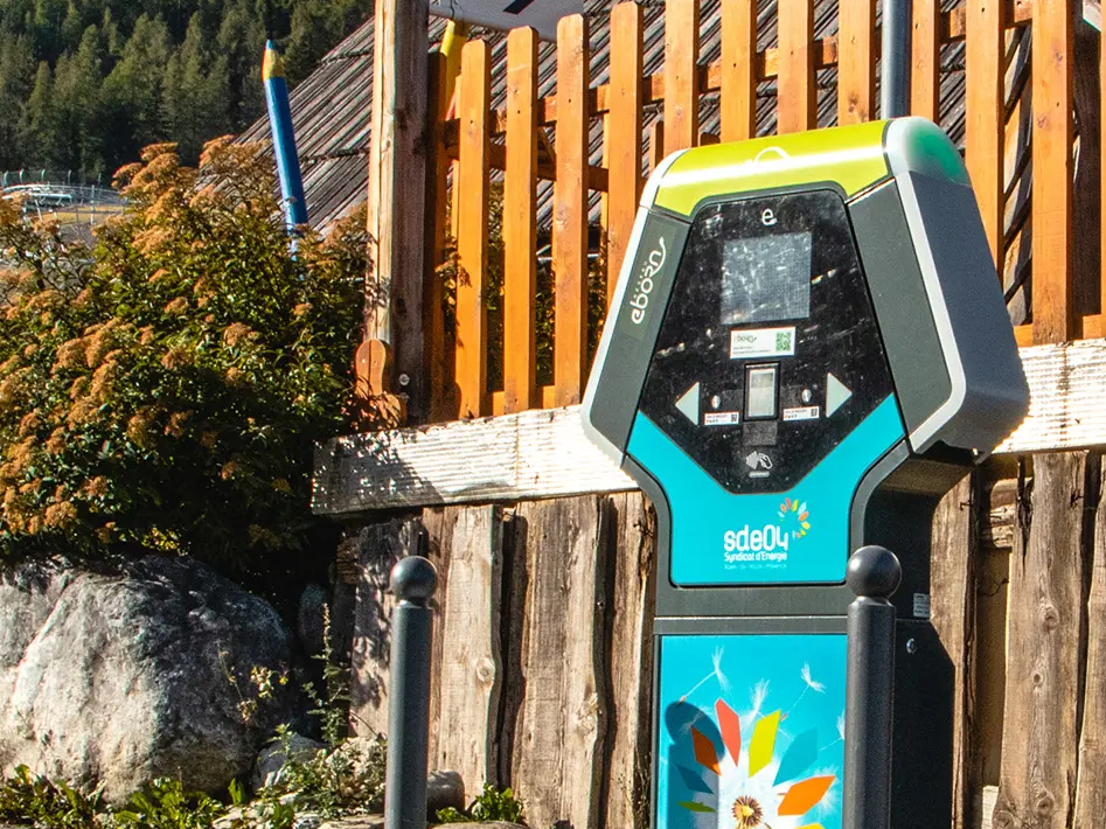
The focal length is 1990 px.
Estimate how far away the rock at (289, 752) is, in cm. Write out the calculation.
Edge pixels: (252, 788), (320, 742)
True size ≈ 26.7 cm
Size in the image = sqrt((320 - 252)^2 + (788 - 742)^2) = 82 px
Distance = focal length * true size / size in the image = 1990 * 26.7 / 82 = 648.0 cm
